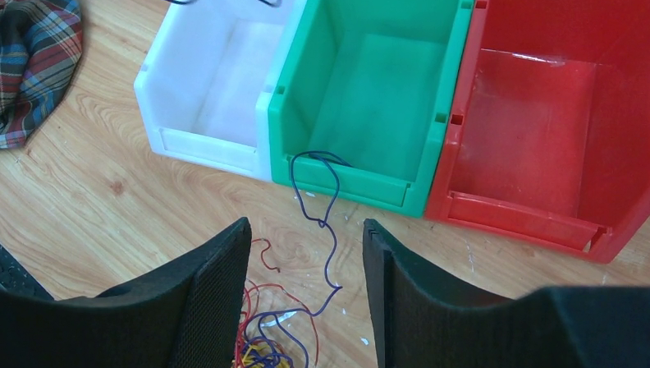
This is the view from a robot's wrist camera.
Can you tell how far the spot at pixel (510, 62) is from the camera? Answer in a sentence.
The photo places the spot at pixel (510, 62) at a depth of 30.7 centimeters.
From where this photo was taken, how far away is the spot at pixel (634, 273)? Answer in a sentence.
The camera is separated from the spot at pixel (634, 273) by 24.9 centimeters.
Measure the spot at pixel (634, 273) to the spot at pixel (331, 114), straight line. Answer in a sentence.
Between the spot at pixel (634, 273) and the spot at pixel (331, 114), the distance is 25.9 centimeters.
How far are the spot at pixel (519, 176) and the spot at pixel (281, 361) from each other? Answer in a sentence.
The actual distance between the spot at pixel (519, 176) and the spot at pixel (281, 361) is close to 23.6 centimeters.
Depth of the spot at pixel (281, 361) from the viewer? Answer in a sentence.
The distance from the camera to the spot at pixel (281, 361) is 27.3 centimeters.
